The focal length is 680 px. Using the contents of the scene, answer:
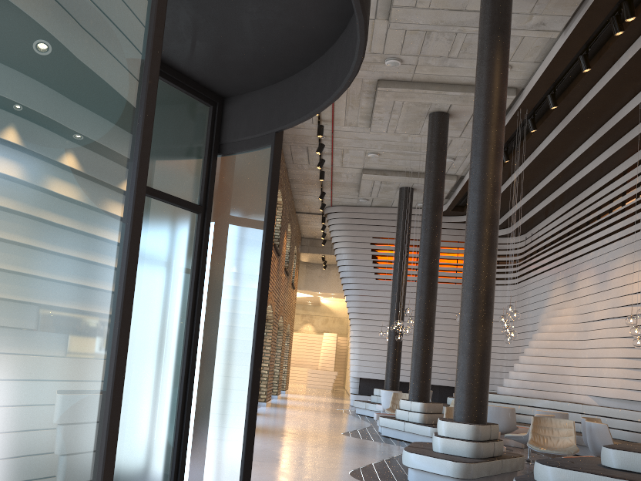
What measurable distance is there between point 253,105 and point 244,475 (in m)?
2.04

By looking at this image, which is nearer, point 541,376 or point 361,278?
point 541,376

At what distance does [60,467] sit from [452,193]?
1886 cm

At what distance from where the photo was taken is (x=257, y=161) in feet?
12.7

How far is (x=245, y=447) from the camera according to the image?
3447mm

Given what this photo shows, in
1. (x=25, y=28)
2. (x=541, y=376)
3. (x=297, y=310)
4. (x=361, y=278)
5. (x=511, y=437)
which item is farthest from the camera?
(x=297, y=310)

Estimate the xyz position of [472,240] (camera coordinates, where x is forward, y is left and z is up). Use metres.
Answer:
(7.97, -1.75, 0.00)

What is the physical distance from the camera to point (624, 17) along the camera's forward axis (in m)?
8.79

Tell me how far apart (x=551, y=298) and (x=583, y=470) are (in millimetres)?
11118

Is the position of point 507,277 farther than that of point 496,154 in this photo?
Yes

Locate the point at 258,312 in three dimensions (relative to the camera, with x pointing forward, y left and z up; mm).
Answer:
(3574, 329, -382)

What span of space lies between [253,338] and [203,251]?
0.64m

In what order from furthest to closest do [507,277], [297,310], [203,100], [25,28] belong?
[297,310] > [507,277] > [203,100] > [25,28]

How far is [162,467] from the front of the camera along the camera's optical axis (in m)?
3.59

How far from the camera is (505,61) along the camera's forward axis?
8.34 meters

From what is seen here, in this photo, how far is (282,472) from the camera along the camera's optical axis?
725cm

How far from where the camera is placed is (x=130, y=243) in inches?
54.1

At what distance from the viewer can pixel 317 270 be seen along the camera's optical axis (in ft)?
111

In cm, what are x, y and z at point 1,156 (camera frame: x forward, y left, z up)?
(126, 60, 16)

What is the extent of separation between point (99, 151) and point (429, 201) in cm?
1145

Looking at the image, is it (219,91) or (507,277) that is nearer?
(219,91)

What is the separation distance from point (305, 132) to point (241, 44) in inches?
457

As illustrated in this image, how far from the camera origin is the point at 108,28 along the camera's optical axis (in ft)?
4.63
